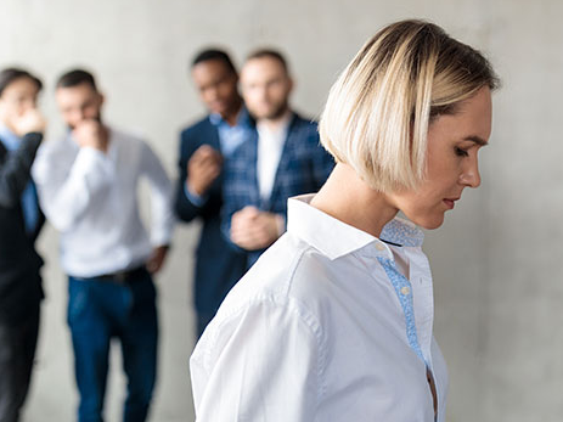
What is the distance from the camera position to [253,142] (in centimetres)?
353

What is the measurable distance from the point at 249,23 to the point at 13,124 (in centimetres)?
122

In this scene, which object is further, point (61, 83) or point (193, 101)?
point (193, 101)

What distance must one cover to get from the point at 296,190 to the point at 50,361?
1.62 m

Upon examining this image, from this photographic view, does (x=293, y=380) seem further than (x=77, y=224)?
No

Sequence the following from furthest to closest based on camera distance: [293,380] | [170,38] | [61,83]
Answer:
[170,38]
[61,83]
[293,380]

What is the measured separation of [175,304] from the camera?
4292 mm

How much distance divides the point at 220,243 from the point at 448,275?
1137 millimetres

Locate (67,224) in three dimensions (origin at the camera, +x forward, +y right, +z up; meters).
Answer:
(3.56, -0.77, -0.05)

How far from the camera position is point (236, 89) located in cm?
369

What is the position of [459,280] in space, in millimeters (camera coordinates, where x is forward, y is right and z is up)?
(4180, 790, -309)

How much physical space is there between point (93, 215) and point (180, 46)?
3.22 feet

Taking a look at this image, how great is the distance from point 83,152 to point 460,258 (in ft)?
5.53

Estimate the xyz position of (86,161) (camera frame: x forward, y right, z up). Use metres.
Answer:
(3.53, -0.70, 0.18)

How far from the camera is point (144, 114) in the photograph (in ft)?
14.0

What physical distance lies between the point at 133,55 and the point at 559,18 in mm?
1871

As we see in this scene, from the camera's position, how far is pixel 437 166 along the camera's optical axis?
1094 millimetres

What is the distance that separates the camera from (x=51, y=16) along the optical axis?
426 centimetres

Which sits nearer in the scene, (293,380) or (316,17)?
(293,380)

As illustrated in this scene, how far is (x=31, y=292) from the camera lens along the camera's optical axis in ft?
11.1

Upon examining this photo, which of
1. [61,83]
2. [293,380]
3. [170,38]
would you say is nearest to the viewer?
[293,380]

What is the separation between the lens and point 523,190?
4.15 meters

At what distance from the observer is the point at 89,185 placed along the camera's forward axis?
3532 millimetres
